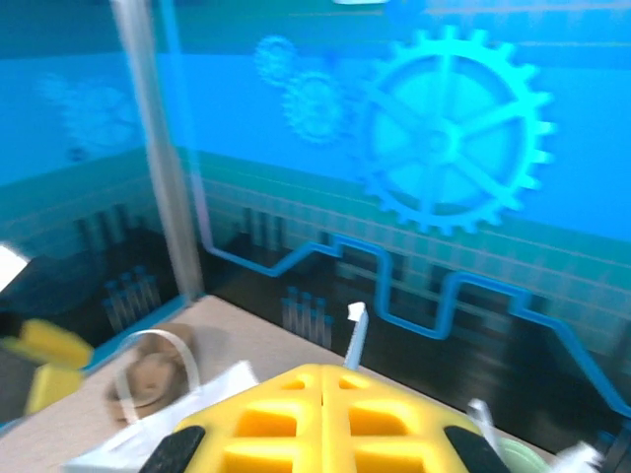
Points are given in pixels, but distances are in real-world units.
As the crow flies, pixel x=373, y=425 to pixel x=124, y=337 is 1.001 m.
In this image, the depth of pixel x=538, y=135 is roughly 0.474 m.
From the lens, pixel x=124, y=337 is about 0.929 m away.
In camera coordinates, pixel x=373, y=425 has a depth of 0.071 m.
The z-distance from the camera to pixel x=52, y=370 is 0.280 m.
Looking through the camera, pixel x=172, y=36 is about 0.748 m away.
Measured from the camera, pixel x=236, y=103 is 0.727 m away.
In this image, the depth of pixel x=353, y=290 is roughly 0.752 m.
